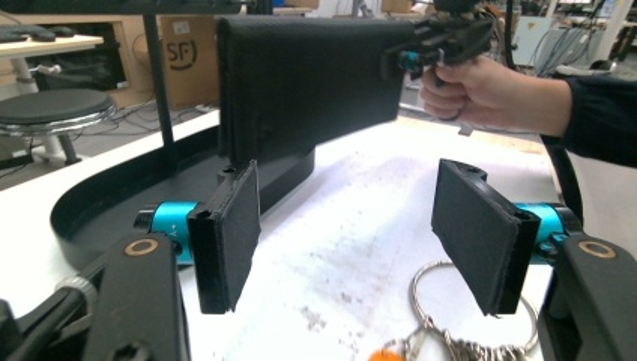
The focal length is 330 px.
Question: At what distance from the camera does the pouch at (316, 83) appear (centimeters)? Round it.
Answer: 24 centimeters from the camera.

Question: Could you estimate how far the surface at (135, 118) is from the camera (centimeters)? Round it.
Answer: The camera is 230 centimeters from the surface at (135, 118).

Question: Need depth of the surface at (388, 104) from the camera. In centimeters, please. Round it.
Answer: Roughly 31 centimeters from the viewpoint.

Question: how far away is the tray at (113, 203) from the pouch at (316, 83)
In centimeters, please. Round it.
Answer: Around 24 centimeters.

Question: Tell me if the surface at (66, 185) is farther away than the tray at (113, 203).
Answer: yes

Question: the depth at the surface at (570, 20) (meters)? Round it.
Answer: 2.68 meters.

